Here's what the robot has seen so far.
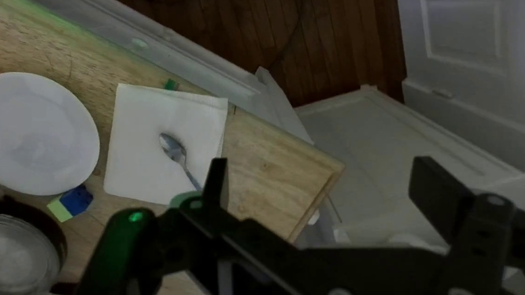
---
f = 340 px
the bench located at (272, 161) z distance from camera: 20 in
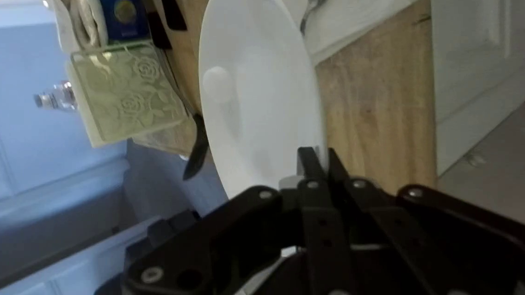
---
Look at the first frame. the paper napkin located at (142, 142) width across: 6 in
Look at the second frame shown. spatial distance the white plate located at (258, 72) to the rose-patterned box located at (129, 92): 17 in
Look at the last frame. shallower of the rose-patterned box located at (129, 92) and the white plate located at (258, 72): the white plate
